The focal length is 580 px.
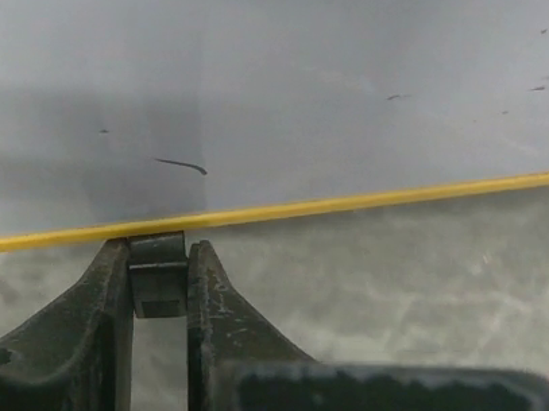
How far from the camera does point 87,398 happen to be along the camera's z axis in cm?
6.6

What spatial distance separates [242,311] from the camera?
0.096 meters

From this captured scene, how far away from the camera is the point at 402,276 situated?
0.610 feet

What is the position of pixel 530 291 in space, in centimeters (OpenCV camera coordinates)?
(8.2, 2.8, 20.3)

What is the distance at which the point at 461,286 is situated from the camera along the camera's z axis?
0.194 meters

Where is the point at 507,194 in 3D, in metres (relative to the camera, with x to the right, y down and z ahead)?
(0.071, -0.004, 0.191)

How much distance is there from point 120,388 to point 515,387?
0.076m

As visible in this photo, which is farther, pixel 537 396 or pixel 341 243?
pixel 341 243

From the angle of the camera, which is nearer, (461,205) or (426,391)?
(426,391)

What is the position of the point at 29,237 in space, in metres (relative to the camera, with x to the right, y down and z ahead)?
(-0.062, 0.008, 0.141)

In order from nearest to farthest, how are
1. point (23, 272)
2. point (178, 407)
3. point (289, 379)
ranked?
point (289, 379) → point (23, 272) → point (178, 407)

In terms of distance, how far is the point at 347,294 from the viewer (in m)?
0.181

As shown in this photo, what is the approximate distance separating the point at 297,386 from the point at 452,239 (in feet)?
0.534

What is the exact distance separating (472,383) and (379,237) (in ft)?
0.476

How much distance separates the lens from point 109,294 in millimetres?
102

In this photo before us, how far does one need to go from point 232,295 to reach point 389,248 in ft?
0.289

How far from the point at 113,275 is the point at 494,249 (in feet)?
0.426

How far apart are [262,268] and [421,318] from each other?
56 mm

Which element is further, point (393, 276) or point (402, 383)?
point (393, 276)

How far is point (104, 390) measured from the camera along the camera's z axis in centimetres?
7.8

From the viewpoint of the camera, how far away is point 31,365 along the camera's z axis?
0.228 feet

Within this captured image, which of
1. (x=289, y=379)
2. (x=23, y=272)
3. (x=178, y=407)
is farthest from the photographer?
(x=178, y=407)

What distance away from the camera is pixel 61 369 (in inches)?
2.63
